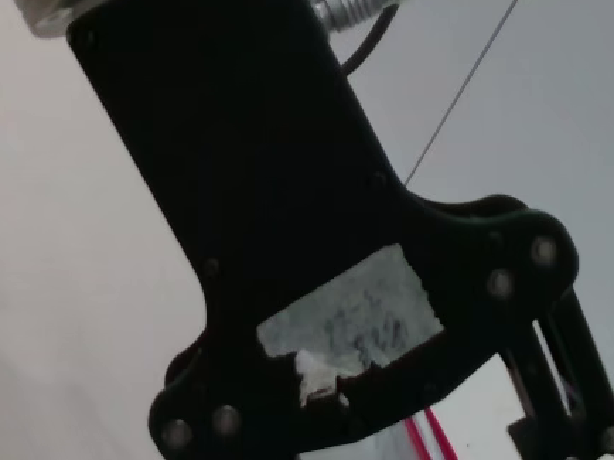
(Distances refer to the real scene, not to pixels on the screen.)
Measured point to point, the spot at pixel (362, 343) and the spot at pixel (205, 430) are 2.4 centimetres apart.
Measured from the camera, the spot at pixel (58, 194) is 45.6 centimetres away.
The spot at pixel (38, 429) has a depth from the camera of 34.3 centimetres.
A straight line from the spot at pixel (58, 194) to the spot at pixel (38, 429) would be 15.1 centimetres long.
